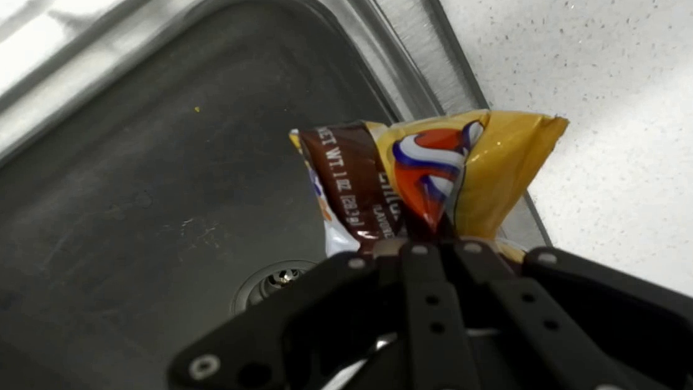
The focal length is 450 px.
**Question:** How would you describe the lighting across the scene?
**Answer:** The countertop is brightly lit, while the gripper and the basin appear dark.

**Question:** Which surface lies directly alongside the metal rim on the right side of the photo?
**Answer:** A white speckled countertop

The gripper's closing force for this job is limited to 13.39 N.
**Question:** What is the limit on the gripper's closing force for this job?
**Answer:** 13.39 N

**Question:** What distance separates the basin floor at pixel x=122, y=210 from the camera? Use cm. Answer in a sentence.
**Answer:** The z-distance from the camera to the basin floor at pixel x=122, y=210 is 37.7 cm.

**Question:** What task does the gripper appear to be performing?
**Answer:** Holding a snack bag over a sink

